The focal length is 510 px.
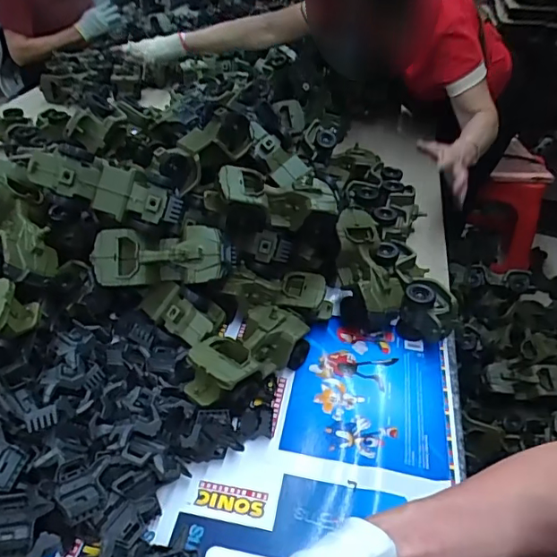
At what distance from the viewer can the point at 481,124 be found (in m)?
1.009

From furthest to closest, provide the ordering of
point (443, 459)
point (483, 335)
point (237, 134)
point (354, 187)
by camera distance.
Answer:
point (483, 335) > point (354, 187) > point (237, 134) > point (443, 459)

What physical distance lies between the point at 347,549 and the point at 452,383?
15.80 inches

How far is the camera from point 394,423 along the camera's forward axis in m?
0.649

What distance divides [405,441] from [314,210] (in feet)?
1.058

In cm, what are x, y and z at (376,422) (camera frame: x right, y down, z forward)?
(12.5, 18.3, 64.8)

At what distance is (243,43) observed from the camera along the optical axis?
1427 mm

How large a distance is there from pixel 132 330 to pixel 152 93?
3.349 feet

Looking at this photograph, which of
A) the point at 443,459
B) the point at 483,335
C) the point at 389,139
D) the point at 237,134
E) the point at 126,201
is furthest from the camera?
the point at 389,139

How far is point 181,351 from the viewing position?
2.283 ft

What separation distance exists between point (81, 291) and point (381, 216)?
51.0cm

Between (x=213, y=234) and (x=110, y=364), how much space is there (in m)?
0.214

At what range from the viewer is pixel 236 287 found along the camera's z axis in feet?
2.437

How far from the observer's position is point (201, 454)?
582mm

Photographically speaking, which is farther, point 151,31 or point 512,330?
point 151,31

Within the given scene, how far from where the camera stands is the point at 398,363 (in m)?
0.731

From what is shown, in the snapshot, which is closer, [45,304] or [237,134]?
[45,304]

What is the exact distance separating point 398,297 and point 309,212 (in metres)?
0.184

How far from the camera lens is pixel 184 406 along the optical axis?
0.601 m

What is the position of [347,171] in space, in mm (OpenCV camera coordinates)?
(141, -218, 1037)

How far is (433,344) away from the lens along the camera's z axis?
0.760 meters

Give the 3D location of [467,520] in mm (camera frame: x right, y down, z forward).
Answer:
(135, 173, 364)

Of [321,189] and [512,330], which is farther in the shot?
[512,330]
